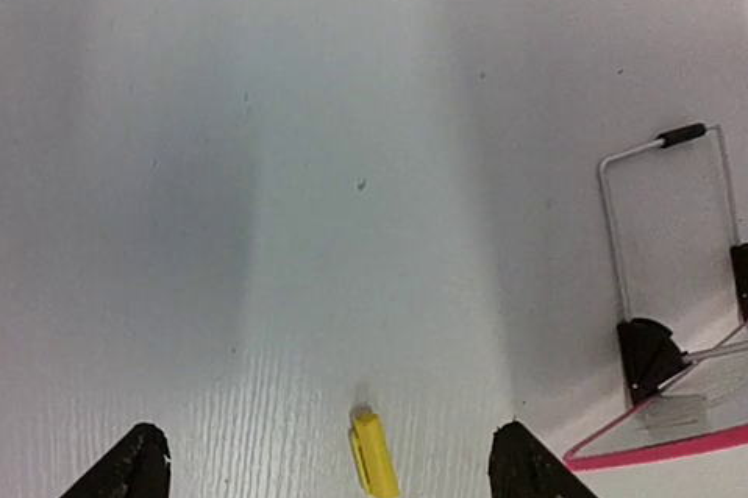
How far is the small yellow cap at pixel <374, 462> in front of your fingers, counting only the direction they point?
That'd be 0.075 m.

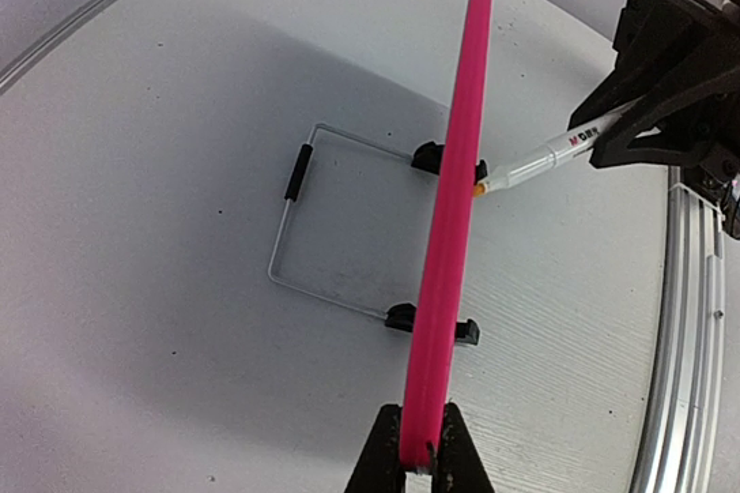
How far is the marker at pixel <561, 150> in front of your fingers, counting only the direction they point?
That'd be 0.092 m.

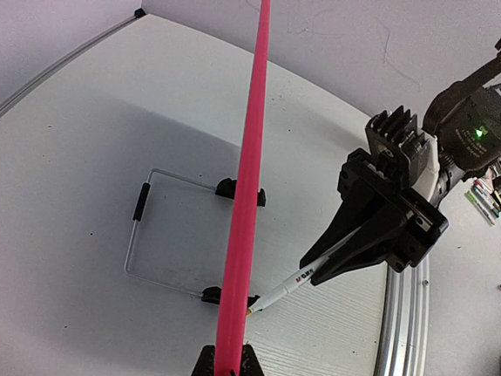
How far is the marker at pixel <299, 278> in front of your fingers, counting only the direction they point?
That'd be 0.103 m.

